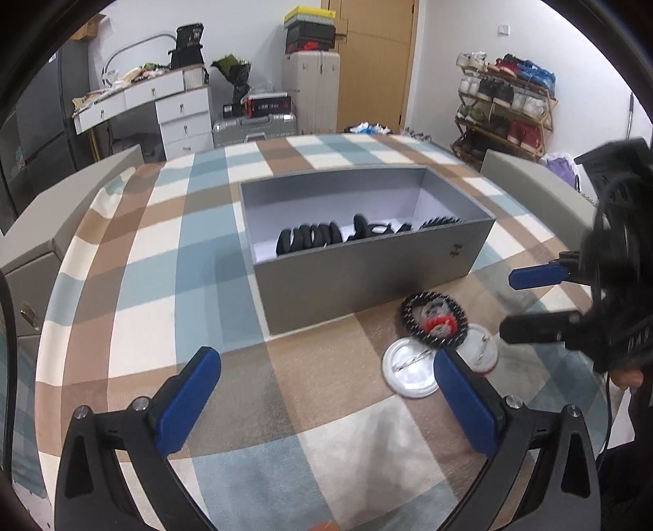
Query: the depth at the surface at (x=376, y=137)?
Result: 514 mm
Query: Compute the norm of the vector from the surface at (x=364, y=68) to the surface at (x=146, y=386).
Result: 2407 mm
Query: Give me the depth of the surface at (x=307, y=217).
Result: 219 mm
